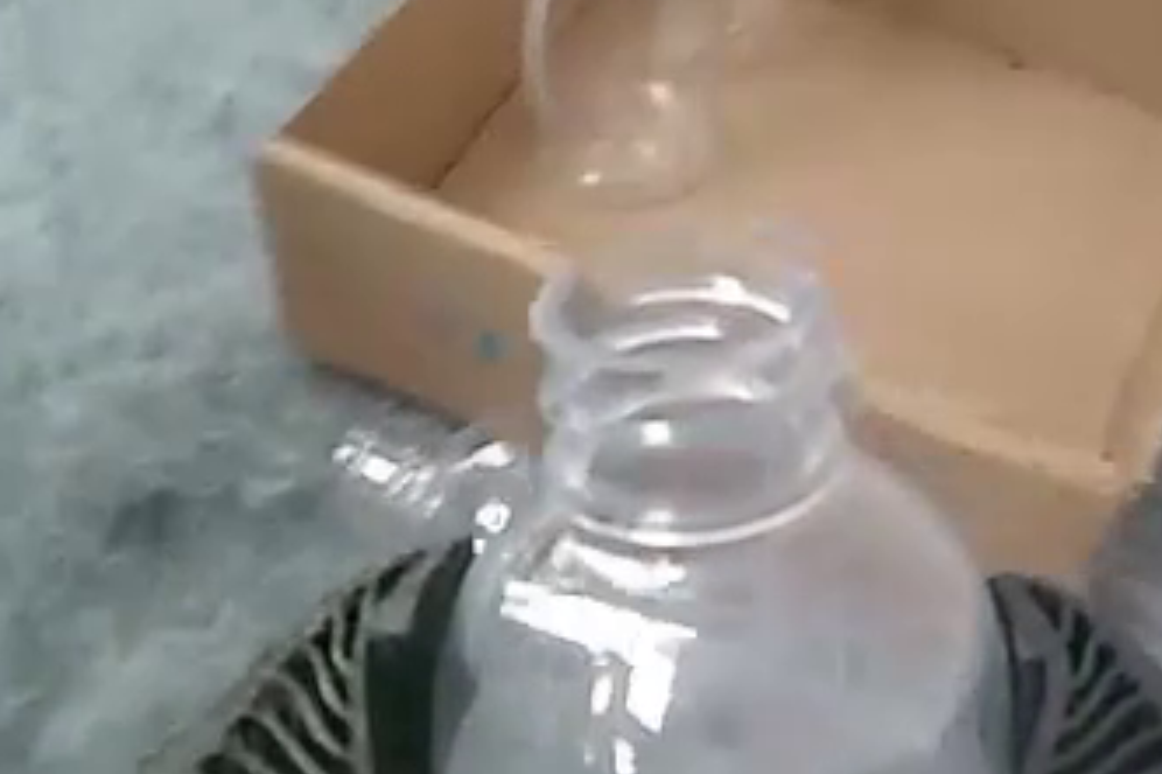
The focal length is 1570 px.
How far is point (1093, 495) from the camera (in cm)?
23.2
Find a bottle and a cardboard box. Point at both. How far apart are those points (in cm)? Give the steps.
Bottle: at (726, 660), depth ≈ 11.3 cm
Cardboard box: at (1006, 106), depth ≈ 36.4 cm
Offset in the image plane ≈ 9.0 cm
Depth offset = 36.4 - 11.3 = 25.1 cm
Straight-line distance = sqrt(offset in the image plane^2 + depth offset^2) = sqrt(9.0^2 + 25.1^2) = 26.7 cm
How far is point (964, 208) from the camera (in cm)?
34.1
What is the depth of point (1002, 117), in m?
0.362
